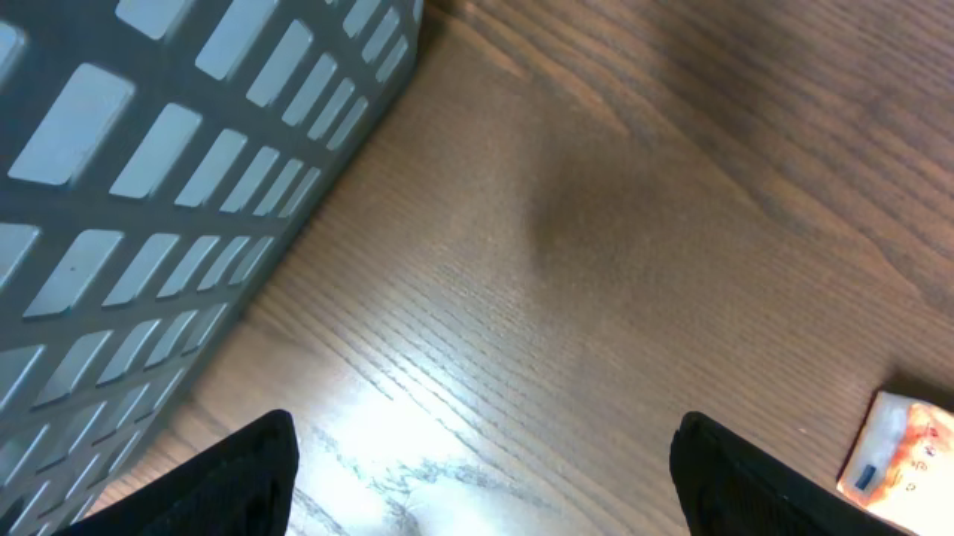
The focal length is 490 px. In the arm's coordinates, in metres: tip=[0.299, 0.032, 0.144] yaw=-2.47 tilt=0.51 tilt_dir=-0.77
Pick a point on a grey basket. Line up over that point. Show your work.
Grey basket: pixel (194, 109)
Where the gripper would land: (498, 347)
Error right in the picture ≈ -0.073 m
Error up in the picture ≈ 0.074 m
Picture right, in the arm's axes = (cos(yaw), sin(yaw)) = (cos(-2.47), sin(-2.47)) = (-0.783, -0.622)
Picture up, in the arm's axes = (-sin(yaw), cos(yaw)) = (0.622, -0.783)
Move = error right * picture right + error up * picture up = -0.073 * (-0.783, -0.622) + 0.074 * (0.622, -0.783) = (0.103, -0.013) m
Target = tip + move = (0.299, 0.032) + (0.103, -0.013) = (0.402, 0.019) m
Distance to move = sqrt(0.103^2 + (-0.013)^2) = 0.104 m
Lined up before moving (within 0.02 m)? 0.104 >= 0.02, so no
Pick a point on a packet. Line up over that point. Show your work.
Packet: pixel (896, 481)
Where the gripper would land: (498, 347)
Error right in the picture ≈ 0.181 m
Error up in the picture ≈ -0.055 m
Picture right, in the arm's axes = (cos(yaw), sin(yaw)) = (cos(-2.47), sin(-2.47)) = (-0.783, -0.622)
Picture up, in the arm's axes = (-sin(yaw), cos(yaw)) = (0.622, -0.783)
Move = error right * picture right + error up * picture up = 0.181 * (-0.783, -0.622) + (-0.055) * (0.622, -0.783) = (-0.176, -0.070) m
Target = tip + move = (0.299, 0.032) + (-0.176, -0.070) = (0.123, -0.038) m
Distance to move = sqrt((-0.176)^2 + (-0.070)^2) = 0.189 m
Lined up before moving (within 0.02 m)? 0.189 >= 0.02, so no
